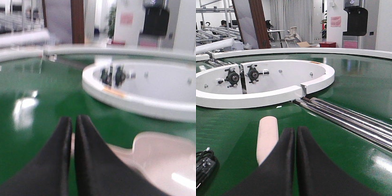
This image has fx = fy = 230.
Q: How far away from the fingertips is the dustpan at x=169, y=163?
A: approx. 38.3 centimetres
